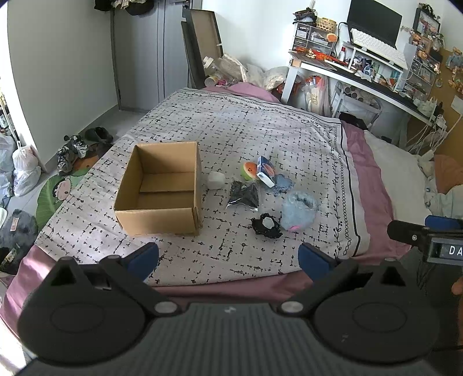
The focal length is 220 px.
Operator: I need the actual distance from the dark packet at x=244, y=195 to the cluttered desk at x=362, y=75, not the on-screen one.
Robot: Around 92.5 cm.
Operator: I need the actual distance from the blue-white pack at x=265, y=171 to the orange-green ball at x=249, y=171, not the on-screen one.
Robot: Around 4.2 cm.
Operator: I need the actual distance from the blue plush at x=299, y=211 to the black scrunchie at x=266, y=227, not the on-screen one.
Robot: Around 7.3 cm.
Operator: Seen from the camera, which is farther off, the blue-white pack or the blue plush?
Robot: The blue-white pack.
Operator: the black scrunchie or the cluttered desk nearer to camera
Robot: The black scrunchie.
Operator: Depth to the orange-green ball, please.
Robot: Around 51.6 cm.
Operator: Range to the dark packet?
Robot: Around 46.3 cm.
